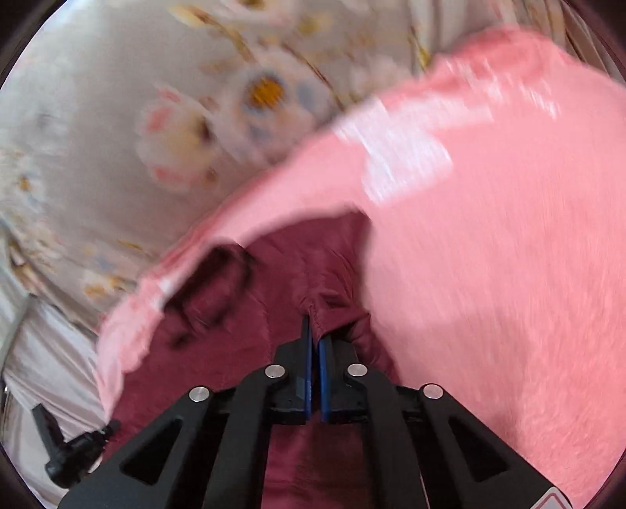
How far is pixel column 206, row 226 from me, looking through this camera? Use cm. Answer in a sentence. In this image, the depth of pixel column 206, row 226 is roughly 49.2 cm.
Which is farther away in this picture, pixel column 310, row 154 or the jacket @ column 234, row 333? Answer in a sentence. Of pixel column 310, row 154 and the jacket @ column 234, row 333, the more remote from the camera is pixel column 310, row 154.
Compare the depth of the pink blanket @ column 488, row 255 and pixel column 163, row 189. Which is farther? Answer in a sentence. Between the pink blanket @ column 488, row 255 and pixel column 163, row 189, the greater distance from the camera belongs to pixel column 163, row 189.
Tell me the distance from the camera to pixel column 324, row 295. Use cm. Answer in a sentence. The scene depth at pixel column 324, row 295 is 13.4 cm.
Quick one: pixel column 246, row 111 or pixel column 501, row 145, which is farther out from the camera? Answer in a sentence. Between pixel column 501, row 145 and pixel column 246, row 111, the greater distance from the camera belongs to pixel column 246, row 111.
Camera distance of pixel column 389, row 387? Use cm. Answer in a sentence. Measured from the camera, pixel column 389, row 387 is 6.7 cm away.
